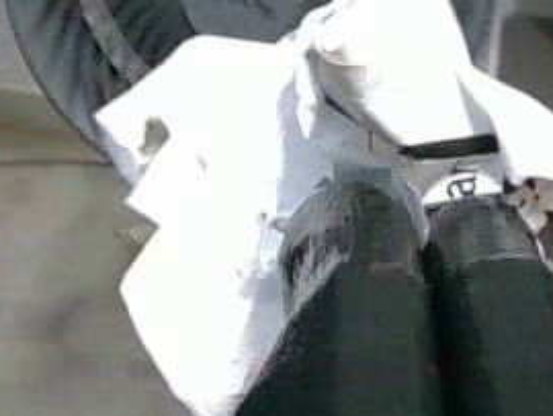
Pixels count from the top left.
[request] Roughly how much farther back than the surface at (437, 31) is the surface at (103, 23)? (Unit: m) Reply in plain English.
[reply] Roughly 0.352 meters farther from the camera.
[request] What's the distance from my viewpoint to the crumpled white paper near (302, 148)? (Unit: m) Reply in plain English.
[reply] 0.119 meters, roughly.
[request] i need the depth for the surface at (150, 304)
(Unit: m) Reply in plain English.
[reply] About 0.115 meters.
